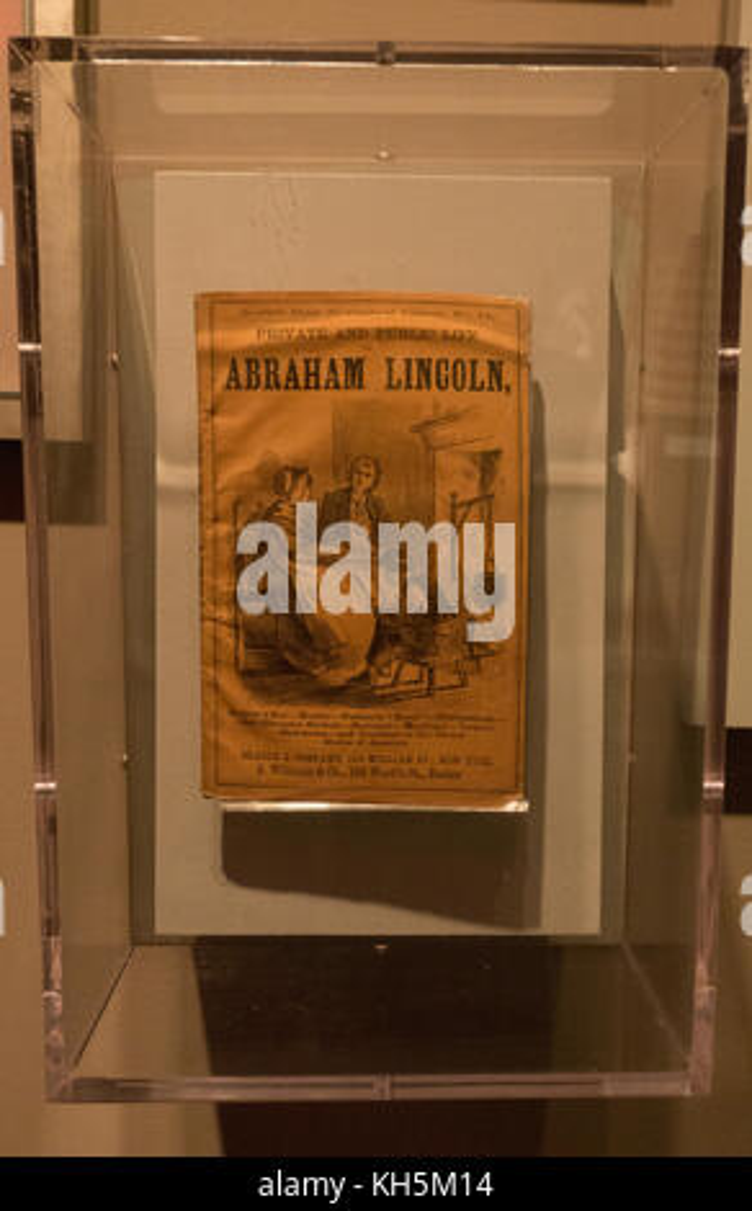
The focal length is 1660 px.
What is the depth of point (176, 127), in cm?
55.8
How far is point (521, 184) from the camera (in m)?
0.545
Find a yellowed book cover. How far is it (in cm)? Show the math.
Pixel: (361, 547)
Opposite edges: (361, 295), (366, 805)
Span in pixels = √((366 - 361)² + (805 - 295)²) = 510 px
True span ≈ 16.5 cm
Distance from the camera = focal length × true span / span in pixels = 1660 × 16.5 / 510 = 53.7 cm
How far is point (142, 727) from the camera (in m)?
0.570
